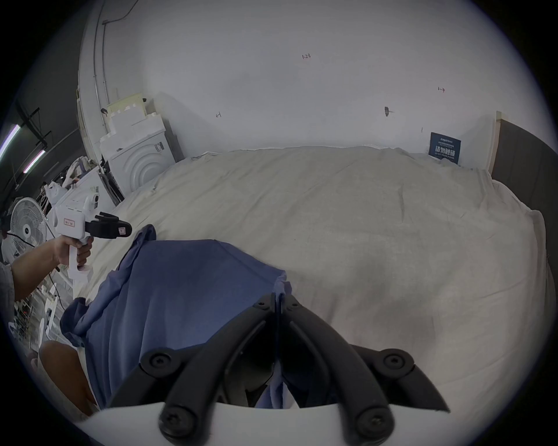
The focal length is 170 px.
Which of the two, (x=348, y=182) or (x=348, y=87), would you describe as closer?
(x=348, y=182)

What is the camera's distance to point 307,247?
250 mm

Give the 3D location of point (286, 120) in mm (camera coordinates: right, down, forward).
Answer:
(38, -534, 753)

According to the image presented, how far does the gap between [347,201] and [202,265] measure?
30.0cm

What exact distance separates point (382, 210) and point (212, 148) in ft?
4.012

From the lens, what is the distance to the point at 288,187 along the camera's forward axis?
41.0cm

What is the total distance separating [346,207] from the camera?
306 millimetres

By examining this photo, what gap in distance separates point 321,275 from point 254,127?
36.40 inches

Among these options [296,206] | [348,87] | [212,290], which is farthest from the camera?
[348,87]

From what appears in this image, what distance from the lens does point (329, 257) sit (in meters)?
0.228

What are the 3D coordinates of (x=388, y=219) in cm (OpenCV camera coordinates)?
(19.8, -0.7, 25.8)

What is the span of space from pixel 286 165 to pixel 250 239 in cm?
35.6

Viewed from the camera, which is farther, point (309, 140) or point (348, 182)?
point (309, 140)

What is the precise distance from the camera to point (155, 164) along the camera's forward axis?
41.78 inches

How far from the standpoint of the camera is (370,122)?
571 mm

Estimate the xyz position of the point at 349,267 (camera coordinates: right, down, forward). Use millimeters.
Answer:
(97, 61, 209)

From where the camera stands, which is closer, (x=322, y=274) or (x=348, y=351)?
(x=348, y=351)

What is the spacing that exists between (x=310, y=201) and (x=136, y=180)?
1.343 metres

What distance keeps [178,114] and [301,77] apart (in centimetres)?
108.1

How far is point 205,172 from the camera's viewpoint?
684 millimetres

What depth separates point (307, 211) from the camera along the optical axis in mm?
318

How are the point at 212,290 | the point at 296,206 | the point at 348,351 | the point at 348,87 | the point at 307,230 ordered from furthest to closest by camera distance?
the point at 348,87 → the point at 296,206 → the point at 307,230 → the point at 212,290 → the point at 348,351

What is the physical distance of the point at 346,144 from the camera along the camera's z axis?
2.275 ft
